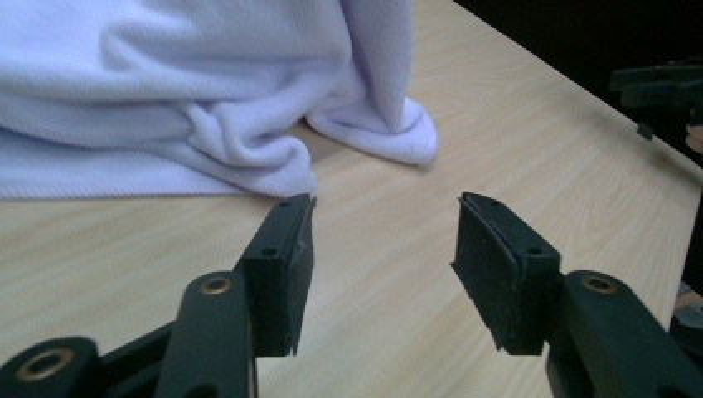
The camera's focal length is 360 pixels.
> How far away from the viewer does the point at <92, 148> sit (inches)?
7.9
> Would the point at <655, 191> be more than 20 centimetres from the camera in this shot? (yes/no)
Yes.
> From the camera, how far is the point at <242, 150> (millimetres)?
210
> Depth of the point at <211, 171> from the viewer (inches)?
8.4
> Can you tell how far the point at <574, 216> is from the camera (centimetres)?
31.8
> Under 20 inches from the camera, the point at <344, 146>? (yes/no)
Yes.
